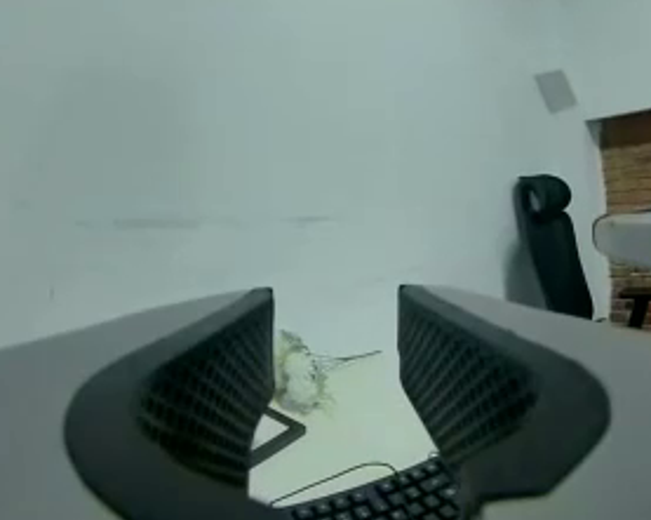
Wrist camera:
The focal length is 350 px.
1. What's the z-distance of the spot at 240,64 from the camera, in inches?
23.6 in.
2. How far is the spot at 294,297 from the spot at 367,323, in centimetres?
20.8 cm.
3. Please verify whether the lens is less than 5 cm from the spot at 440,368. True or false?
False.
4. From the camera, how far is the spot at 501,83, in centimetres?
116.3 cm.
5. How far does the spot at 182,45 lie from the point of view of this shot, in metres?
0.531 m.
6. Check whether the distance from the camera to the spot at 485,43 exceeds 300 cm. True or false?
False.
